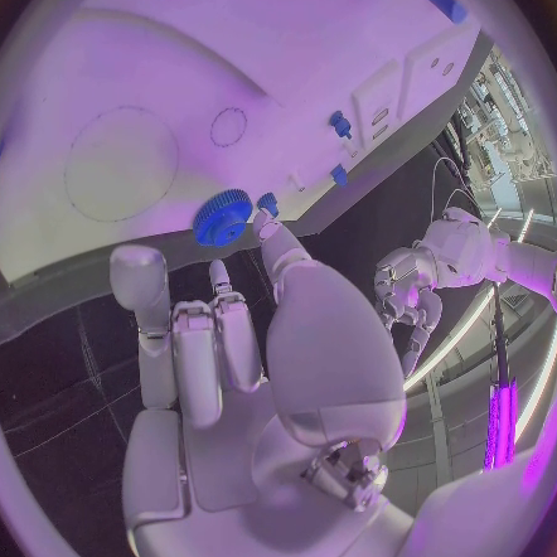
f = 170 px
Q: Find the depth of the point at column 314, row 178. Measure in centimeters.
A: Around 22 cm.
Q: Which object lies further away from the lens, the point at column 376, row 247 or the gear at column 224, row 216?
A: The point at column 376, row 247.
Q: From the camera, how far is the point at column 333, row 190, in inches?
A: Around 13 in.
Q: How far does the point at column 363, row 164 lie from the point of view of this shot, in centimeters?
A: Around 28 cm.
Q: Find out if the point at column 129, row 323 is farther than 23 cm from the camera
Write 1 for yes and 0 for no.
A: 1
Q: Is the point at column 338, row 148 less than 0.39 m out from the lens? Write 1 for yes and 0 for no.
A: 1
